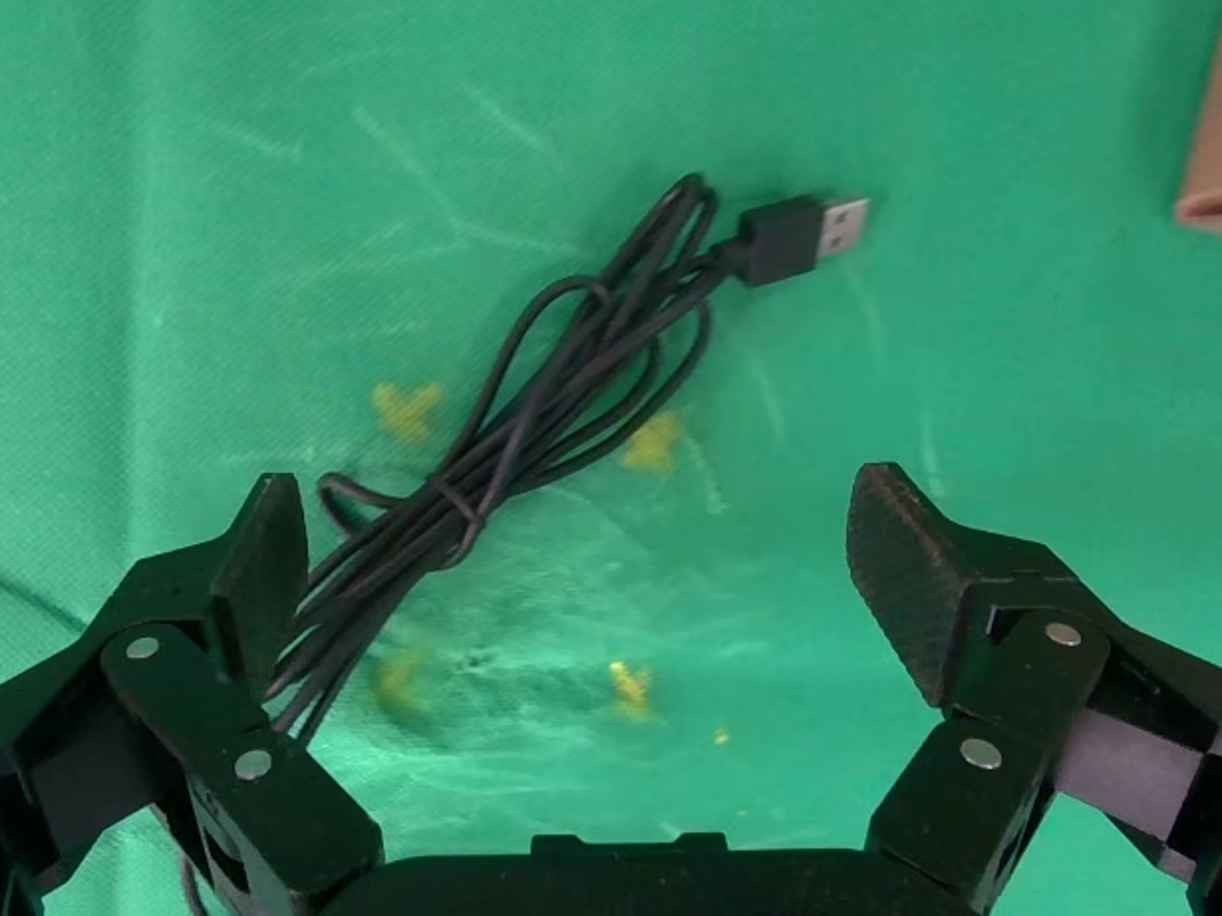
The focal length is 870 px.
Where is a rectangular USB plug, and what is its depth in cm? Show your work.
Pixel: (803, 231)
Opposite edges: (791, 199), (812, 270)
Span in the image = sqrt((812 - 791)^2 + (270 - 199)^2) = 74 px
Real span: about 1.6 cm
Distance = focal length * real span / span in the image = 870 * 1.6 / 74 = 18.8 cm
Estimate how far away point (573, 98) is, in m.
0.18
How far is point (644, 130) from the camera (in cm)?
18.3
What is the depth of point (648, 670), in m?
0.20
